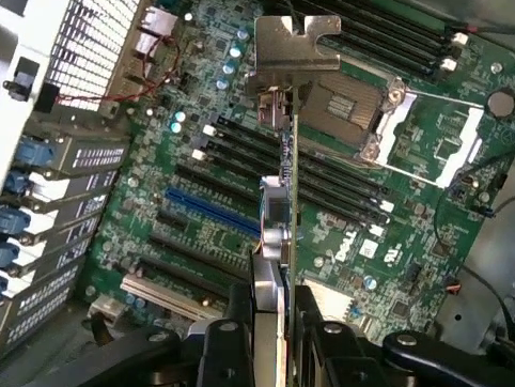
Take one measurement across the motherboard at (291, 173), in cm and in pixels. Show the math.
Real span ≈ 29.7 cm
Opposite edges: (124, 102), (469, 249)
Apparent span = sqrt((469 - 124)^2 + (249 - 102)^2) = 375 px
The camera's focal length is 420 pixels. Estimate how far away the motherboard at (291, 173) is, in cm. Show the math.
Depth = focal length * real span / apparent span = 420 * 29.7 / 375 = 33.3 cm
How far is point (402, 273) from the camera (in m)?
0.34
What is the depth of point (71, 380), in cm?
8.4
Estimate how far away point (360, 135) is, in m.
0.33
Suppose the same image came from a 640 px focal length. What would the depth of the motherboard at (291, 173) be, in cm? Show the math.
Depth = focal length * real span / apparent span = 640 * 29.7 / 375 = 50.7 cm
